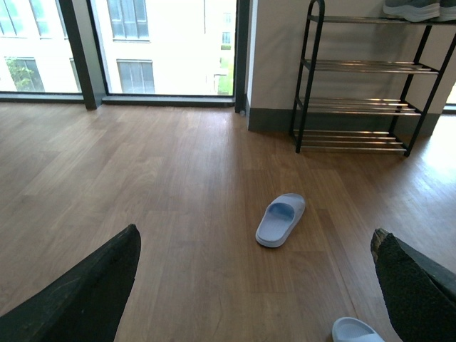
(1) How far back from the lens is the grey shoe near [420, 13]? (Unit: cm)
Solution: 95.9 cm.
(2) Grasp planning: width of the pale blue-white foam slide near [283, 213]? (Unit: cm)
Solution: 9.5 cm.
(3) What's the range from the camera to the pale blue-white foam slide near [283, 213]? (Unit: cm)
Solution: 84.0 cm.
